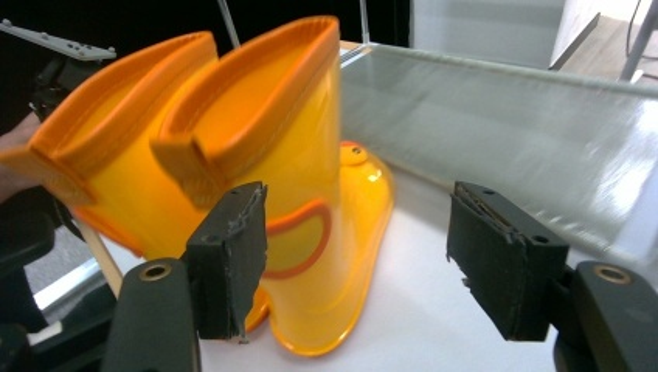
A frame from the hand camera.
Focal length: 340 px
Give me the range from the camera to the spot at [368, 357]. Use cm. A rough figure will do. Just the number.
23
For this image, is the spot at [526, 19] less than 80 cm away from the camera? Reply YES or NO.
NO
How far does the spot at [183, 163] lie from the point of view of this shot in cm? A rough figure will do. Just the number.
14
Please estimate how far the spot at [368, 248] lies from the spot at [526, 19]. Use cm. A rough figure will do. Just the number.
171
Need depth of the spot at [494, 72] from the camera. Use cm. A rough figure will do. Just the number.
47
